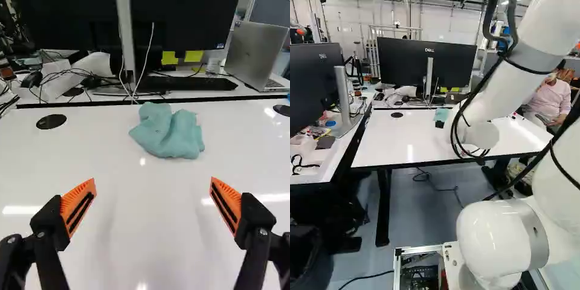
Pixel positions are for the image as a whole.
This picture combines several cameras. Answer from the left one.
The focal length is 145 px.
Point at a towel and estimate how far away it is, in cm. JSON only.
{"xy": [170, 134], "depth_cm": 37.8}
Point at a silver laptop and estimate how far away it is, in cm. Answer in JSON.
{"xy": [259, 51], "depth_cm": 58.5}
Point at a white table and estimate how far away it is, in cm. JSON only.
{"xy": [135, 238], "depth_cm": 22.3}
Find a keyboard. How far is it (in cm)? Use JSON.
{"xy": [189, 83], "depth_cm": 63.4}
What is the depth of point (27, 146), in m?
0.366
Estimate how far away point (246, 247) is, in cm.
11.2
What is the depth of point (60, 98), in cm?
57.8
